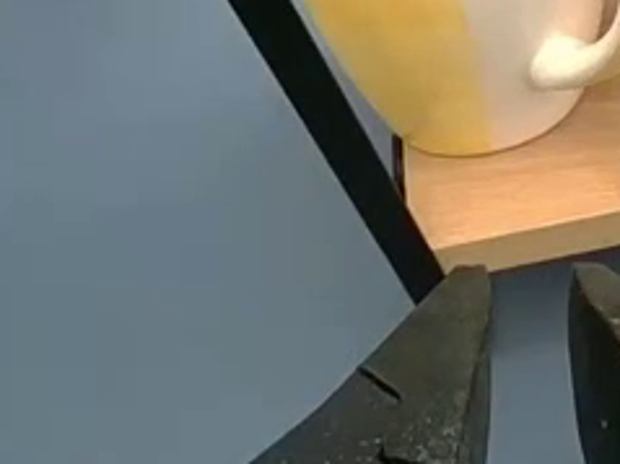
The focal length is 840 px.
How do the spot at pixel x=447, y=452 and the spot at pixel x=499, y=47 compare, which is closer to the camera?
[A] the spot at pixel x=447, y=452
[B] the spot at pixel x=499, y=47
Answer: A
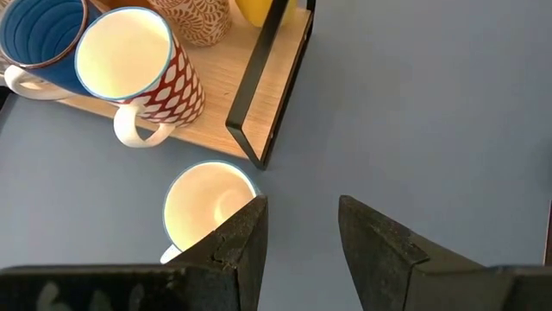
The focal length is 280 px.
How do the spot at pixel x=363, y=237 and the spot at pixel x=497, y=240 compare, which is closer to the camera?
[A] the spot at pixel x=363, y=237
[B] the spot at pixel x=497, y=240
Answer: A
